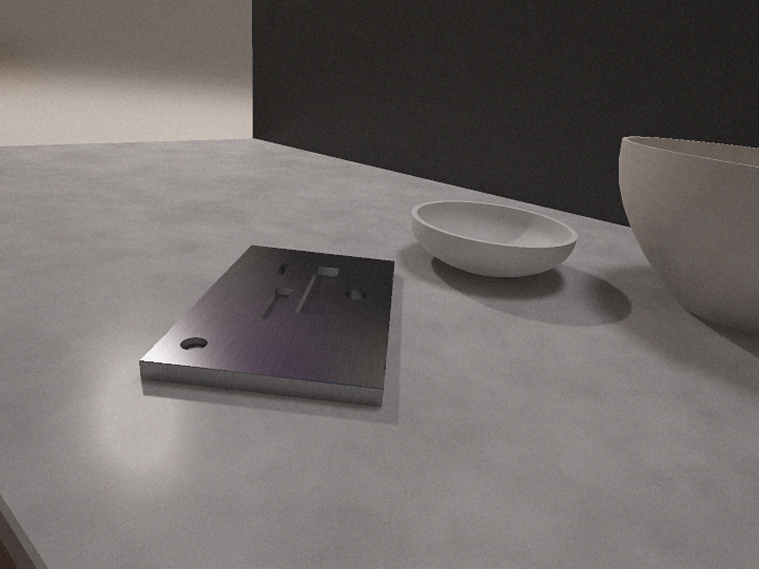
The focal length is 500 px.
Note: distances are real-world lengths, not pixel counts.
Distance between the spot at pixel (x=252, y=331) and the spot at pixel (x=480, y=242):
19.0 cm
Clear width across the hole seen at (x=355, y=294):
1.6 cm
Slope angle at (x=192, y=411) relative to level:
0 degrees
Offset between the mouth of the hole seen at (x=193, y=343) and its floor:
0.4 cm
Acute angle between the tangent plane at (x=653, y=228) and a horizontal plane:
59 degrees
